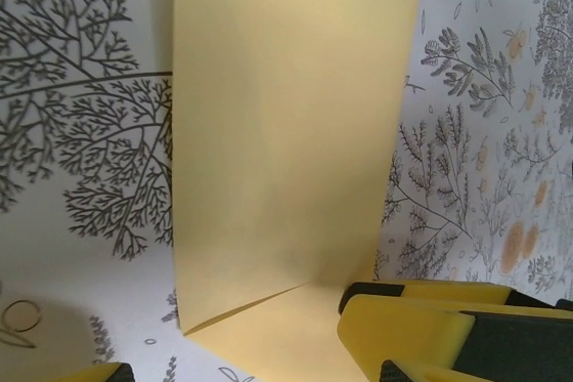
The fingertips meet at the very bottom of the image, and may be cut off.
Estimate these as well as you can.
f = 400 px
approach-axis distance from fingertips to the paper near <290, 81>	58 mm.
gripper line to the paper near <290, 81>, vertical (wrist cam)	Up by 61 mm.
left/right shift for the paper near <290, 81>	Right by 10 mm.
